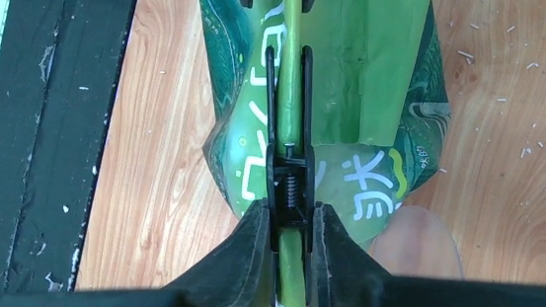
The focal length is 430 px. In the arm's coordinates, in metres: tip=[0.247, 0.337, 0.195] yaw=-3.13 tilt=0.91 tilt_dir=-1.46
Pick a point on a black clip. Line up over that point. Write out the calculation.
Black clip: at (289, 167)
Where the gripper would land: (315, 193)
Offset right in the picture ≈ 0.006 m (measured in the arm's xy plane; from this camera angle, the point appears left of the landing spot)
Offset up in the picture ≈ 0.017 m
Picture right, in the arm's axes = (cos(yaw), sin(yaw)) = (cos(-3.13), sin(-3.13)) = (-1.000, -0.012)
Picture up, in the arm's axes = (-sin(yaw), cos(yaw)) = (0.012, -1.000)
Move = offset right × picture right + offset up × picture up = 0.006 × (-1.000, -0.012) + 0.017 × (0.012, -1.000) = (-0.006, -0.017) m
Goal = tip + move = (0.247, 0.337) + (-0.006, -0.017) = (0.241, 0.320) m
Length of the move = √((-0.006)² + (-0.017)²) = 0.018 m
Lined up already (within 0.02 m)? 0.018 < 0.02, so yes
